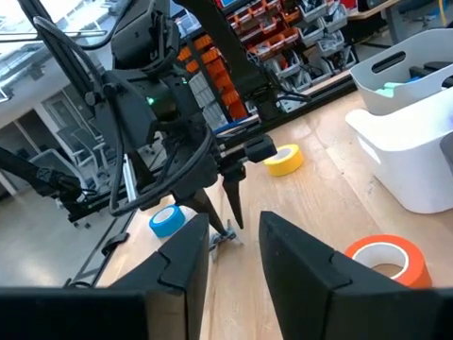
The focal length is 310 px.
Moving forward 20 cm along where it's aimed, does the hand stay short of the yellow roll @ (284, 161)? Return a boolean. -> true
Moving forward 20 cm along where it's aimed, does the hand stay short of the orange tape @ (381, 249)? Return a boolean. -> false
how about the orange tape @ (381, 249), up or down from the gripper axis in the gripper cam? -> down
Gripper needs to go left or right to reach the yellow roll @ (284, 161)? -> right
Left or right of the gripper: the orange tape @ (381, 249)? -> right
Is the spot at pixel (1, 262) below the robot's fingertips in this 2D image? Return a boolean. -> true
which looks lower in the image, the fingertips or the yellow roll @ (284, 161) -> the fingertips
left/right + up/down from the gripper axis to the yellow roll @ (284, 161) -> 12.0 cm to the right, 10.2 cm down
